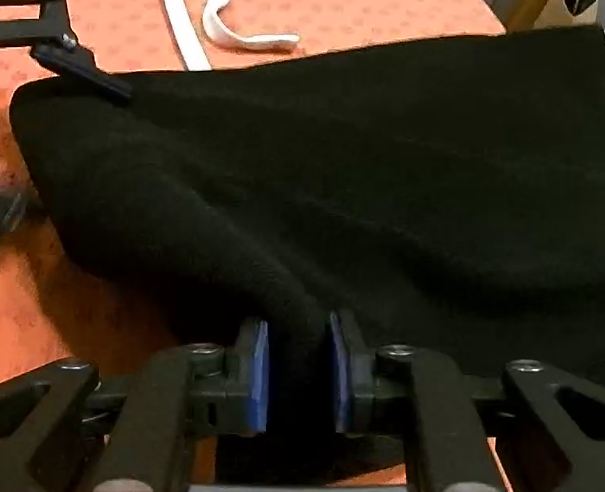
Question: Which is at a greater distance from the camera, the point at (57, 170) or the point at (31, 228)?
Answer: point at (31, 228)

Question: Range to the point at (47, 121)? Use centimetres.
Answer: 26.5

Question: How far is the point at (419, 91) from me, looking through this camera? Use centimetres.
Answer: 35.2

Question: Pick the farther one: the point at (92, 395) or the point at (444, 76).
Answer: point at (444, 76)

